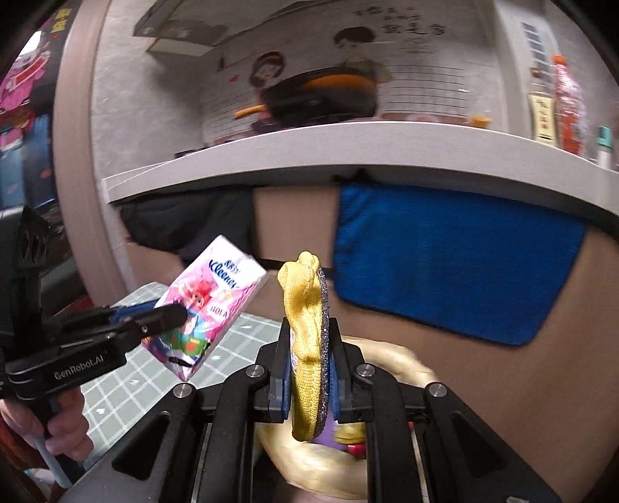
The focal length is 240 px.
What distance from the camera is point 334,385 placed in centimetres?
7.5

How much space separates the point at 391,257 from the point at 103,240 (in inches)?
40.30

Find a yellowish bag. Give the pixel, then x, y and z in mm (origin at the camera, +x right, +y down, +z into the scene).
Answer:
(387, 352), at (124, 142, 339)

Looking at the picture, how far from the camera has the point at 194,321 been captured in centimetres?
17.3

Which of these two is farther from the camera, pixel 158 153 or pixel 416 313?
pixel 158 153

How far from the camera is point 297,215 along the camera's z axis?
0.36 meters

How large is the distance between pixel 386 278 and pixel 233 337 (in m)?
0.30

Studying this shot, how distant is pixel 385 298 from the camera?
336 mm

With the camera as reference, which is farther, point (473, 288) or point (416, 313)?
point (416, 313)

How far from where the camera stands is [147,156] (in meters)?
0.81

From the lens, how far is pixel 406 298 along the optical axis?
0.32m

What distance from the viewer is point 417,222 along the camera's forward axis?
0.27m

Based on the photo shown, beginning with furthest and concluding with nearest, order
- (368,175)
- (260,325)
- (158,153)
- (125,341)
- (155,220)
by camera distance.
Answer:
(158,153) → (155,220) → (260,325) → (368,175) → (125,341)

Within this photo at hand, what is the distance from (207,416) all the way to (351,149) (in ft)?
0.92

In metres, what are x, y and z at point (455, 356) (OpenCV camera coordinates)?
(0.248, 0.158, 0.322)

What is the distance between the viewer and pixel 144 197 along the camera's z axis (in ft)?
1.84

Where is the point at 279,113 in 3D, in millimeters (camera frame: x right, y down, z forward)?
(-71, -379, 520)

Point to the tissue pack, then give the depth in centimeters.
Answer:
[204,309], 17.6 centimeters

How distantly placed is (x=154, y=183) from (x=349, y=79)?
51.1 centimetres
